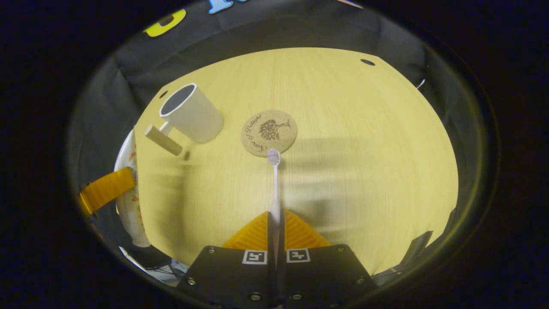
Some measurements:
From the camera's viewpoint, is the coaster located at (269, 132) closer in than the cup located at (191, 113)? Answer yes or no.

No.

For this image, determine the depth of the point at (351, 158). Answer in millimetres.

About 181 millimetres.

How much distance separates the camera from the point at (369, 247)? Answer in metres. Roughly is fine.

About 0.13 metres.

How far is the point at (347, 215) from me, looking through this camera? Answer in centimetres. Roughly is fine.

About 16 centimetres.

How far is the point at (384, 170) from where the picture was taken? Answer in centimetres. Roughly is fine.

About 16 centimetres.

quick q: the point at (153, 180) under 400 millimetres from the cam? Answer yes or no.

Yes.

